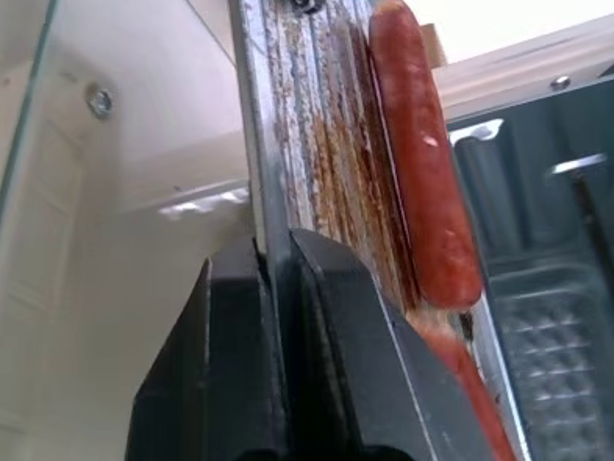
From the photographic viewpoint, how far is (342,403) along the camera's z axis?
0.209ft

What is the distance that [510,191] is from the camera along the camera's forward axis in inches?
13.34

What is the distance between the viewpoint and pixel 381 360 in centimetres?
6.7

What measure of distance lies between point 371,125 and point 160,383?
0.364 feet

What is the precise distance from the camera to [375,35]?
0.601ft

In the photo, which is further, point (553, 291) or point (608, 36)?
point (553, 291)

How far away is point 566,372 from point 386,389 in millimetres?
315

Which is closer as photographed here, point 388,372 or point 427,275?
point 388,372

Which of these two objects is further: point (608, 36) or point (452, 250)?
point (608, 36)

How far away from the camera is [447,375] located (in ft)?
0.225

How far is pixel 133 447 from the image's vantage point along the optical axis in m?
0.060

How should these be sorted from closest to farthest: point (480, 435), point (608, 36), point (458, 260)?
point (480, 435)
point (458, 260)
point (608, 36)

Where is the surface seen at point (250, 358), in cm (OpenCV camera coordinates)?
(-0.6, 1.4, 6.6)

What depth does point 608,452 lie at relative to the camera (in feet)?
1.041

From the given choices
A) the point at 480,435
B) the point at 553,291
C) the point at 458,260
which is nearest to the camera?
the point at 480,435

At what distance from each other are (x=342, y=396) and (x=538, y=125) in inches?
10.15

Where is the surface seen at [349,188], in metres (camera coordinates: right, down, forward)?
(0.009, -0.009, 0.135)

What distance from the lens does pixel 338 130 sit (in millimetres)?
136

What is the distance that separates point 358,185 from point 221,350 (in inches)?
3.16

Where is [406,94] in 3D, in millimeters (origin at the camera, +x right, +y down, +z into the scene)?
(27, -37, 172)

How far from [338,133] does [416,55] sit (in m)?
0.057

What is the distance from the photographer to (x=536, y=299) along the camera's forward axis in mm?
364

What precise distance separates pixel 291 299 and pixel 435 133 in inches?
4.01
